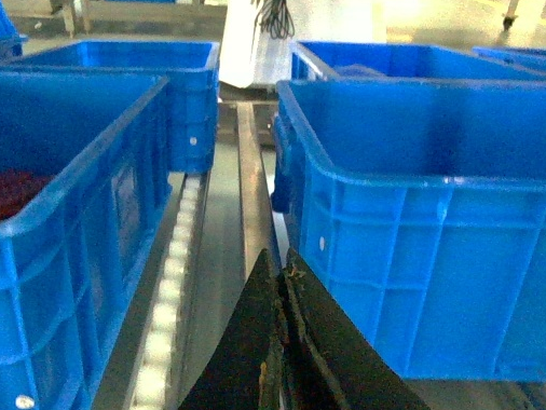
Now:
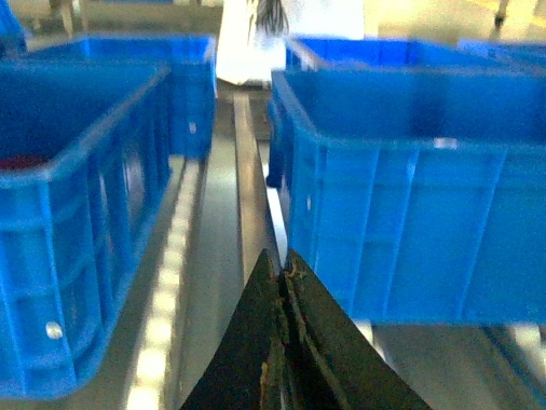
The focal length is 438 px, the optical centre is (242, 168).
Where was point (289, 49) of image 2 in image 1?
[296, 54]
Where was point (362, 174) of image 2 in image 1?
[385, 215]
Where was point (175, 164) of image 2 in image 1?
[174, 180]
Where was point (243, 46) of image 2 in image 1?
[247, 49]
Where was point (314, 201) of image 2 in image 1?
[329, 242]
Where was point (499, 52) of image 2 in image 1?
[516, 58]
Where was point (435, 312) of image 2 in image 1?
[464, 365]
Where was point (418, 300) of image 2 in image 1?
[445, 352]
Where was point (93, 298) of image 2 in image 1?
[73, 356]
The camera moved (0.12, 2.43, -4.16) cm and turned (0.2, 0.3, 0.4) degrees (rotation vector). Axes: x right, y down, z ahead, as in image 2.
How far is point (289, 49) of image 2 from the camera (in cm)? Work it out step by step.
In image 1: (296, 54)
Lens distortion: small
Corrected for the turn = (296, 54) rotated by (-0.2, -0.3, -0.4) degrees = (293, 55)
Disparity in y = 55 − 49 = 6 px, too small to triangulate
Estimated depth ≈ 89.3 cm
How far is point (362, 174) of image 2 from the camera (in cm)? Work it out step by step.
In image 1: (385, 215)
Lens distortion: small
Corrected for the turn = (385, 215) rotated by (-0.2, -0.3, -0.4) degrees = (383, 215)
Disparity in y = 215 − 174 = 41 px
Pixels from centre = 215 − 168 = 47 px
Depth = (focal length × move down − pixels from centre × move ahead) ÷ disparity = (438 × 2.43 − 47 × (-4.16)) ÷ 41 = (1064.34 − (-195.52)) ÷ 41 = 1259.86 ÷ 41 = 30.7 cm
